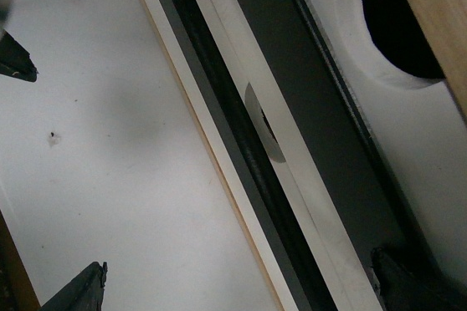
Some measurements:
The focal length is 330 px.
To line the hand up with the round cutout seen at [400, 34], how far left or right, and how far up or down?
Right by 40 mm / up by 62 mm
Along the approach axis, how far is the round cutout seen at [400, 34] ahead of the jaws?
10 mm
